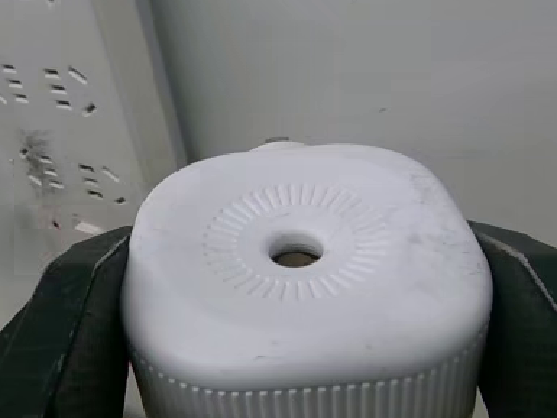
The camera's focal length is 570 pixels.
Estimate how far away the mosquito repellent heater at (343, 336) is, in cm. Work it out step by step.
True span ≈ 4.7 cm
Endpoints: (129, 336), (483, 336)
Span in pixels = 483 − 129 = 354 px
Distance from the camera = focal length × true span / span in pixels = 570 × 4.7 / 354 = 7.6 cm
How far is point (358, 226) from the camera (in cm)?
9.0
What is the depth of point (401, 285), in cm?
7.7
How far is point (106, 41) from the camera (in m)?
0.184
